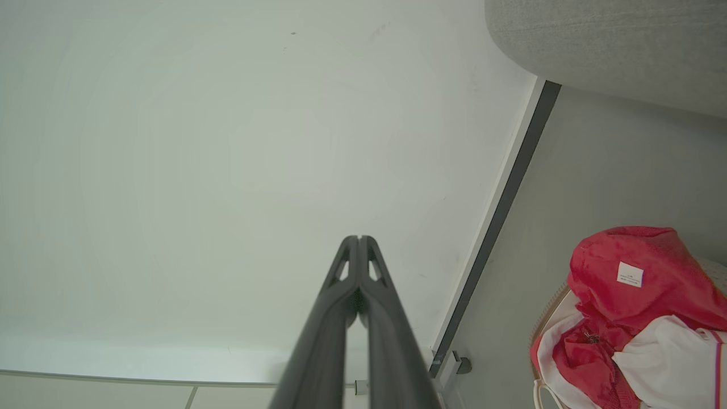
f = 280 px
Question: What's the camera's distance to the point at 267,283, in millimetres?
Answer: about 866 mm

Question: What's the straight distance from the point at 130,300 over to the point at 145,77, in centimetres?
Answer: about 69.1 cm

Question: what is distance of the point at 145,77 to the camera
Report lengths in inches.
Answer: about 21.4 in

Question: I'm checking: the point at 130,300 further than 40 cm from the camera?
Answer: yes

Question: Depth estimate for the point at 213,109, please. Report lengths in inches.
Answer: about 23.1 in

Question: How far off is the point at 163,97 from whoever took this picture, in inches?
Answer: about 22.3 in

